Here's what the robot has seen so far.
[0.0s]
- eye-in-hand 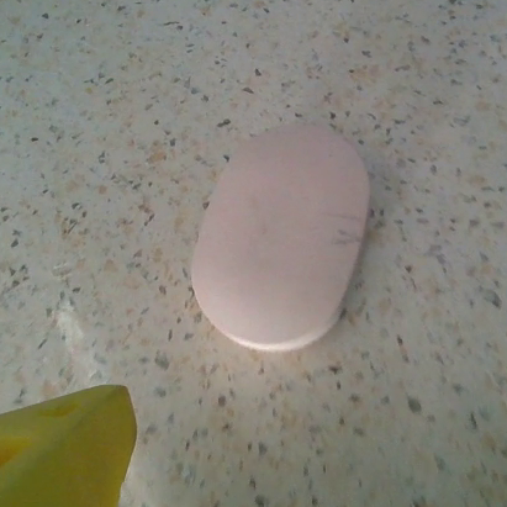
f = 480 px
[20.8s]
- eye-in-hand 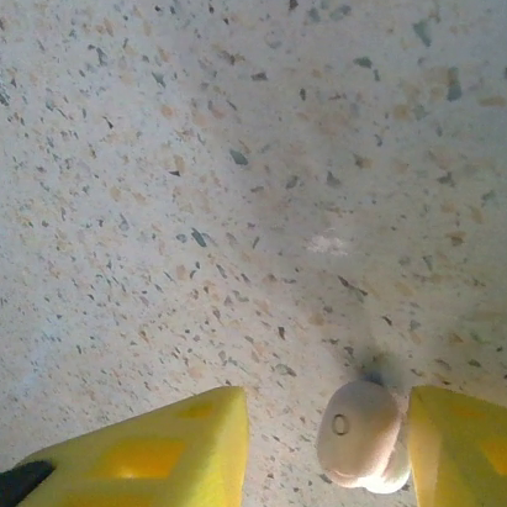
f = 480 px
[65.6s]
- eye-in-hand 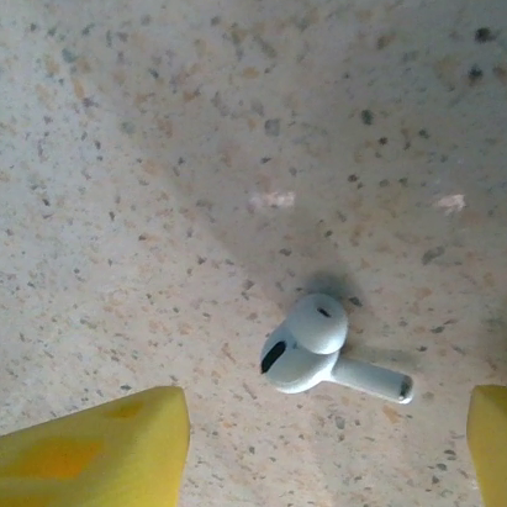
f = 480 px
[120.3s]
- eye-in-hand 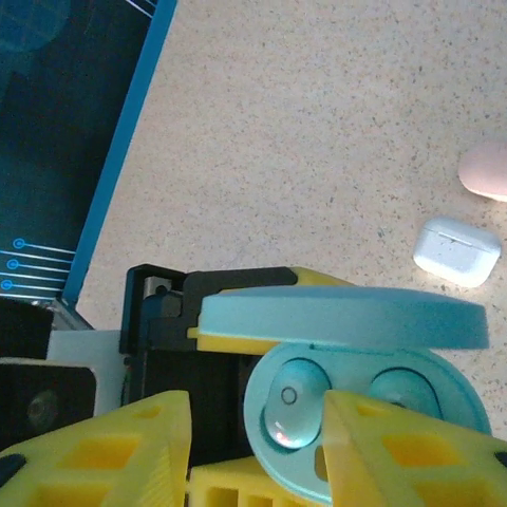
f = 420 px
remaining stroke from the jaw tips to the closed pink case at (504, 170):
23 cm
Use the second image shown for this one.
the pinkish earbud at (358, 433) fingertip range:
1 cm
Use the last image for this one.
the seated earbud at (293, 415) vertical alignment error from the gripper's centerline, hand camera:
1 cm down
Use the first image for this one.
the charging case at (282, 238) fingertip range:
5 cm
